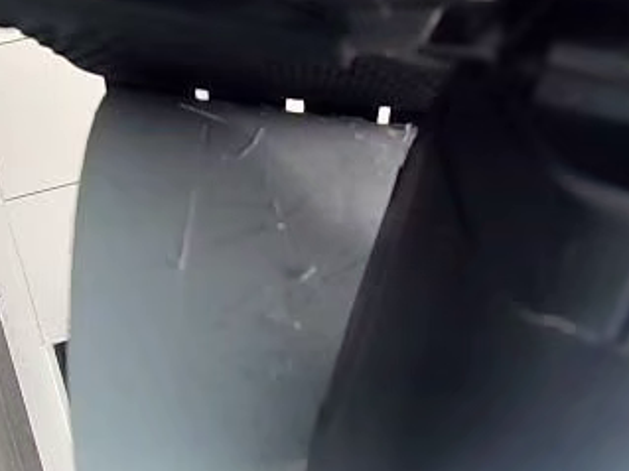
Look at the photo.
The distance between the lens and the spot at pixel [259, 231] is 0.091 metres.
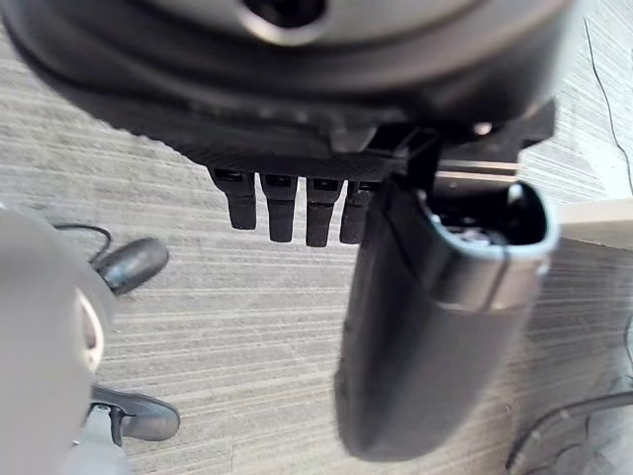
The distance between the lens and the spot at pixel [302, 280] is 0.569 metres.
